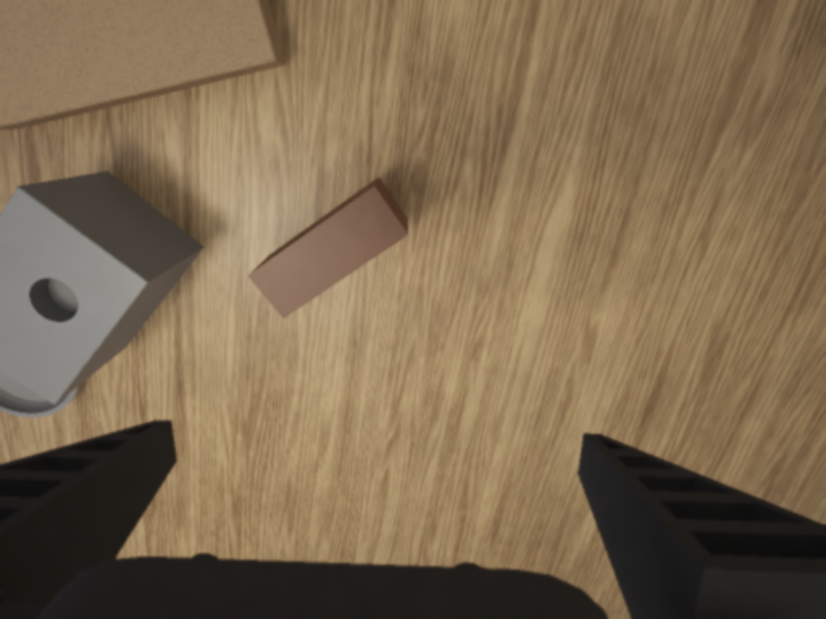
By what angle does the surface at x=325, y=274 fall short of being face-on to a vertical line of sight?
0 degrees
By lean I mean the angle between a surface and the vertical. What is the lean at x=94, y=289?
90 degrees
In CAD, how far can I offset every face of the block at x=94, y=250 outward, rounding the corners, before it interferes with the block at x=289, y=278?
1.4 inches
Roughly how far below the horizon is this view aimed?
69 degrees
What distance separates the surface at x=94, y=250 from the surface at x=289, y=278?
3.3 inches
